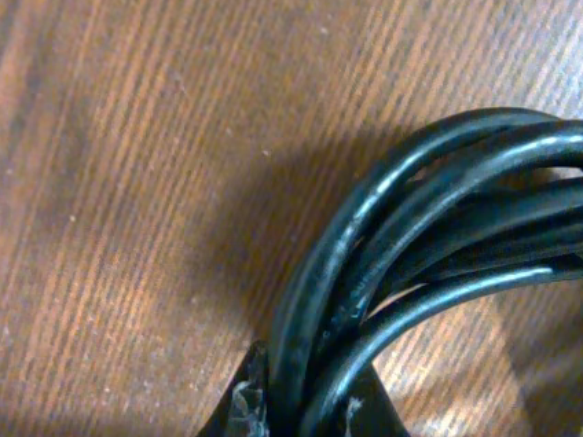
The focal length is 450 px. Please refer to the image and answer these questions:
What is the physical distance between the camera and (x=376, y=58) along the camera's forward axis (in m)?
0.09

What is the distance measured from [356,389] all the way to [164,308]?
0.06 meters

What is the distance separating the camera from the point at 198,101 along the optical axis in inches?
3.92

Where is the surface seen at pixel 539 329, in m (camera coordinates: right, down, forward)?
(0.056, 0.025, 0.098)

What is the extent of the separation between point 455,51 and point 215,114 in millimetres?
53

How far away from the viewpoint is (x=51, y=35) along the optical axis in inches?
3.98

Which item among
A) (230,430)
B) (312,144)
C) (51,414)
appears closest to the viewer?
(230,430)

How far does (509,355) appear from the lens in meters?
0.10

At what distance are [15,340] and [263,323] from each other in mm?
64

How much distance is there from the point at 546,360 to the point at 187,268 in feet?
0.28

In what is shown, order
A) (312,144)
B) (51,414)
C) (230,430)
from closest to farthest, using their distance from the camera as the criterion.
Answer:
1. (230,430)
2. (312,144)
3. (51,414)

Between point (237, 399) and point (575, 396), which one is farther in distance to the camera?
point (575, 396)

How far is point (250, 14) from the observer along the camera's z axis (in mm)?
94

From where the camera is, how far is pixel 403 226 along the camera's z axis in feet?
0.25

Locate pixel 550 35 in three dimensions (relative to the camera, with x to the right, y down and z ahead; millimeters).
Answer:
(53, -38, 87)

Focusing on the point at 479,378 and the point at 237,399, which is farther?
the point at 479,378

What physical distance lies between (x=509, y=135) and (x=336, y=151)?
36 mm

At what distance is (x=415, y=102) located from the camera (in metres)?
0.09

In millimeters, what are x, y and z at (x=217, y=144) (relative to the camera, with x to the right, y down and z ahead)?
(-16, -17, 101)

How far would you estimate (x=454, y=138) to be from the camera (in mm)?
80

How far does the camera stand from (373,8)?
9.1 cm

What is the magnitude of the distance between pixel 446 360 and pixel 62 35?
0.375 ft

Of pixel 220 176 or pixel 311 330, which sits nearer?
pixel 311 330
